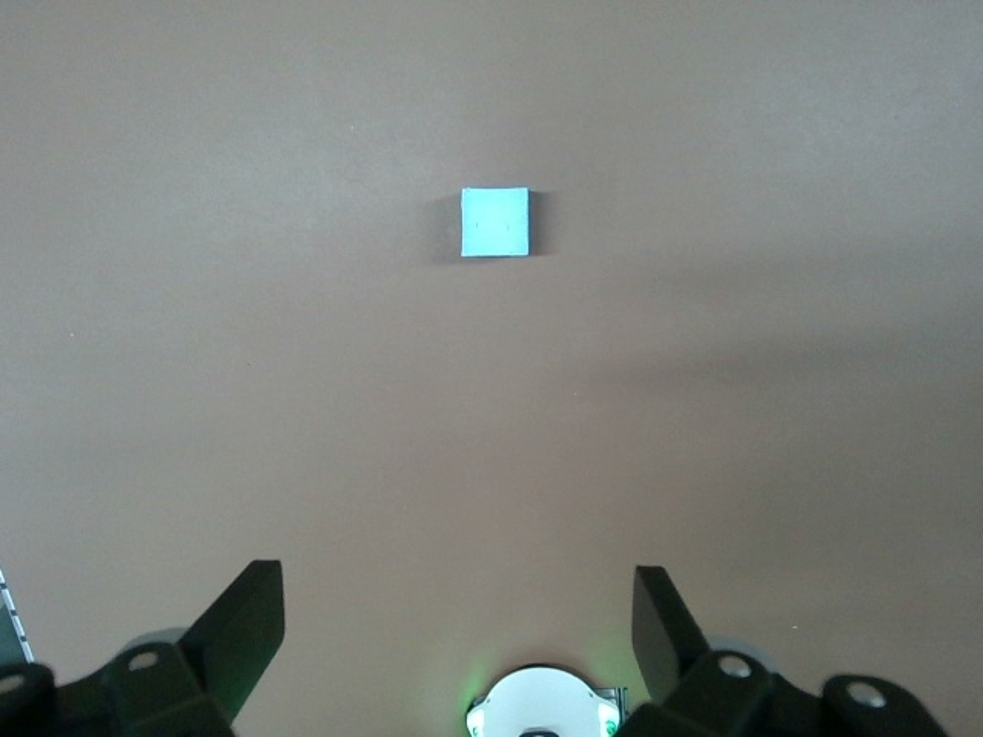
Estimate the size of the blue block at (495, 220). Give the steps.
Physical size ≈ 5.8 cm
Endpoints: (495, 189), (495, 255)
Apparent size = 255 - 189 = 66 px
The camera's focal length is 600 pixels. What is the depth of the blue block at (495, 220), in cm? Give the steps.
Distance from the camera = focal length × physical size / apparent size = 600 × 5.8 / 66 = 52.7 cm
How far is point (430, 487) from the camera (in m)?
0.662
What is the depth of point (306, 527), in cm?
68.3
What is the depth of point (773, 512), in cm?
64.7
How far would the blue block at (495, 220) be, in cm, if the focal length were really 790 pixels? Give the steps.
Distance from the camera = focal length × physical size / apparent size = 790 × 5.8 / 66 = 69.4 cm
